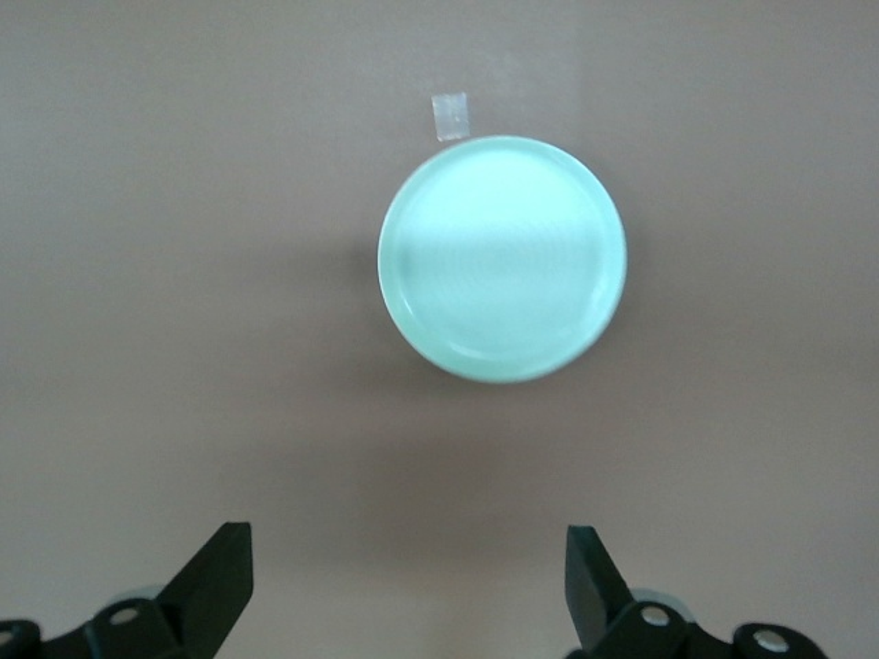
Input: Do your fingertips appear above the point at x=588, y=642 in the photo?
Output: Yes.
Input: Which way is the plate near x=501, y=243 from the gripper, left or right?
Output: Right.
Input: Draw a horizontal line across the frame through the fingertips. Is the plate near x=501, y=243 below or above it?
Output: Above.
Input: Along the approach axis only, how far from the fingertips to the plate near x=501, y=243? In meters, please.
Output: Approx. 0.252 meters.
